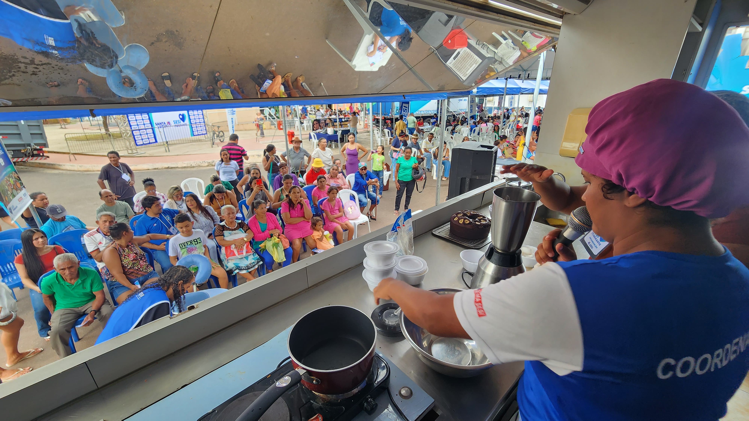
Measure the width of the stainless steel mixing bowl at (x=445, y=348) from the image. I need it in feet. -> Around 1.0 feet across.
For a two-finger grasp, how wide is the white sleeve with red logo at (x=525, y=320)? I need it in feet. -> Somewhere near 0.6 feet.
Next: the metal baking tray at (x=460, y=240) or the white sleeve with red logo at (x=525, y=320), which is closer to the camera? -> The white sleeve with red logo, it seems.
